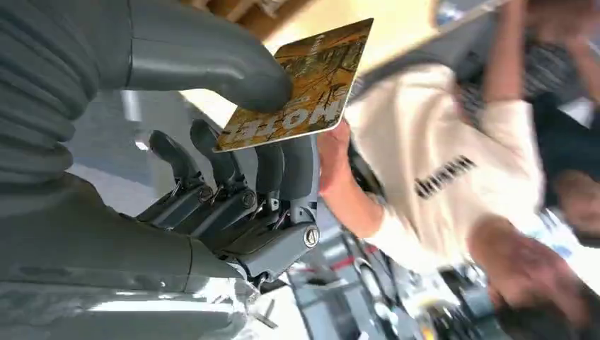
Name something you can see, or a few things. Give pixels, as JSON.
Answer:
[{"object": "card", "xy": [301, 88]}]

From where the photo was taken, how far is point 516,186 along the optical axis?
1.817 ft
